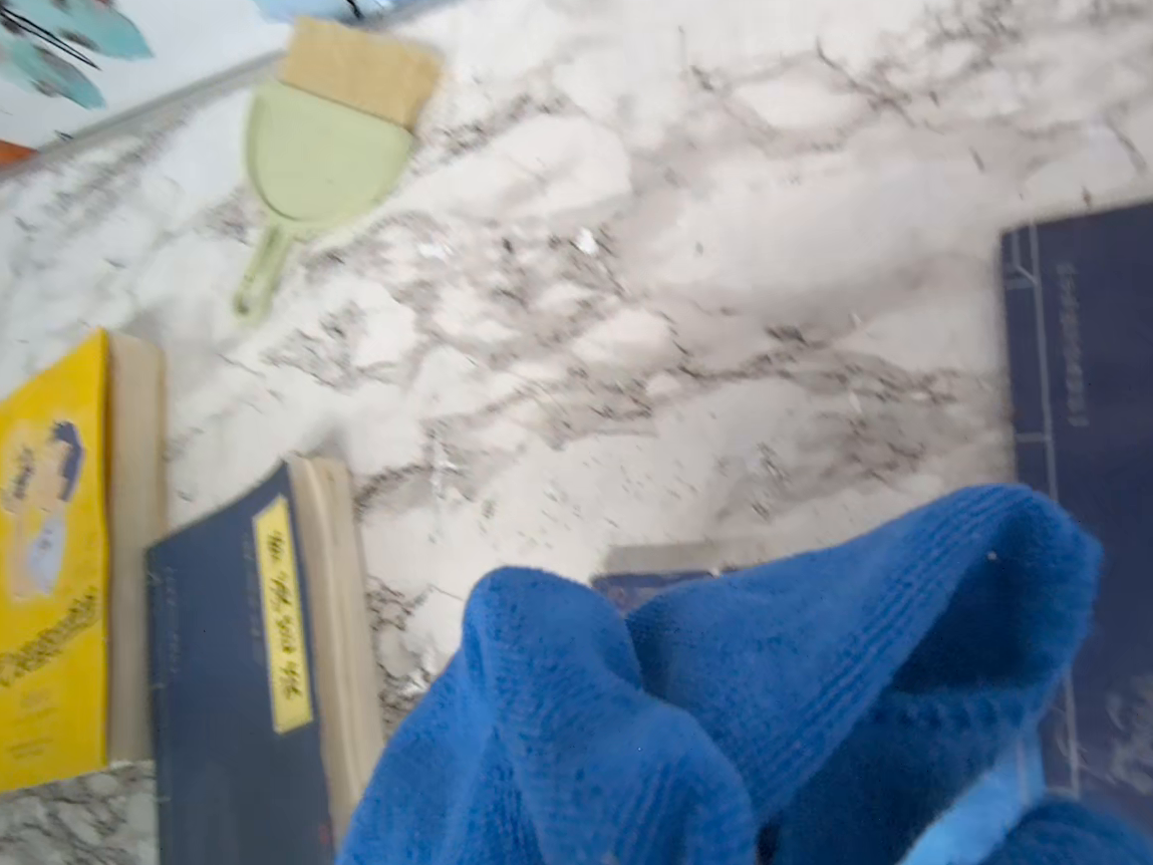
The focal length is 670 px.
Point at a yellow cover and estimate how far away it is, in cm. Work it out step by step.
Location: (29, 736)
Opposite edges: (27, 786), (41, 374)
Size in the image = √((41 − 27)² + (786 − 374)²) = 412 px
Physical size ≈ 20.7 cm
Distance = focal length × physical size / size in the image = 670 × 20.7 / 412 = 33.7 cm
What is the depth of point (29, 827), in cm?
35.9
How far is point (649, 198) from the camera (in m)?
0.289
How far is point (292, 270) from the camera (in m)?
0.361
